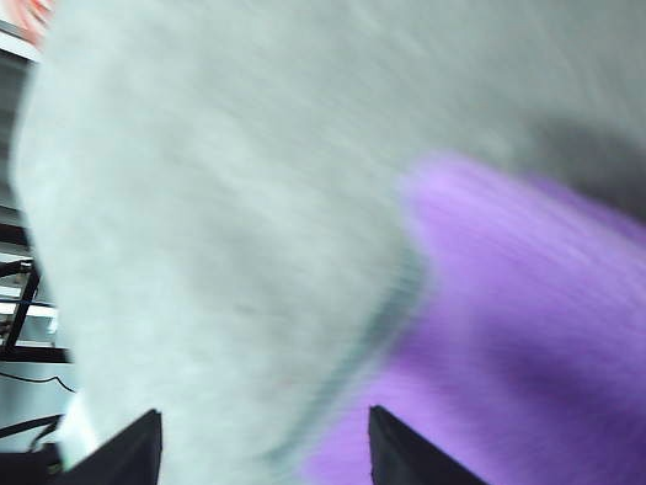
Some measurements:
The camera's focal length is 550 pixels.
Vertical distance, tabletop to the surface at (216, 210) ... 0.0 cm
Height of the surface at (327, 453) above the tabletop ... 1.5 cm
